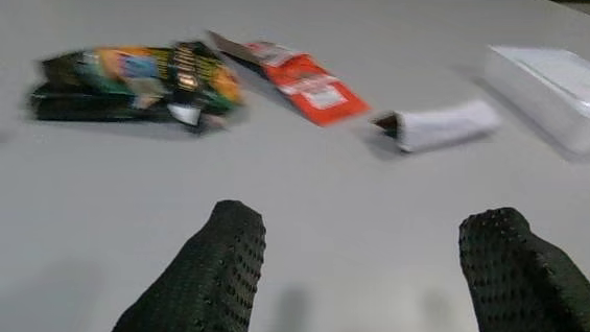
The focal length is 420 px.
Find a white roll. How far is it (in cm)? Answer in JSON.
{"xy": [439, 125], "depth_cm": 27.7}
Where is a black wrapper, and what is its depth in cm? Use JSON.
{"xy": [136, 78], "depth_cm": 24.6}
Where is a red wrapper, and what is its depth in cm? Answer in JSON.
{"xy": [307, 83], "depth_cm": 31.9}
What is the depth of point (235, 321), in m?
0.08
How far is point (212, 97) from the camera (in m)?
0.25
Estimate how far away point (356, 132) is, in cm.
29.3
